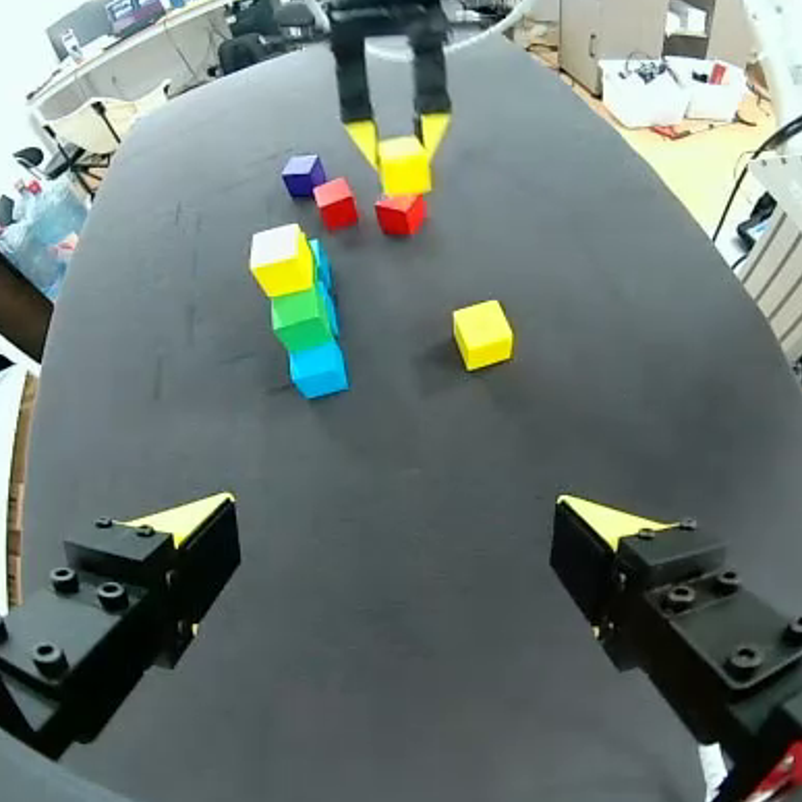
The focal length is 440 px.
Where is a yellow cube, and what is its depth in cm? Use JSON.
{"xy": [481, 328], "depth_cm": 27.4}
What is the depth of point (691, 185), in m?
1.348
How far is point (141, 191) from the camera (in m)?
0.497
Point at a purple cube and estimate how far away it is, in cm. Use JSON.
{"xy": [301, 173], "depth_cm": 38.8}
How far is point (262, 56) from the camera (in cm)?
187.4
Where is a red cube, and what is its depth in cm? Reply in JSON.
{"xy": [334, 197], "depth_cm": 35.9}
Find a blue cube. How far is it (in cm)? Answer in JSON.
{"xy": [320, 365], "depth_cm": 27.6}
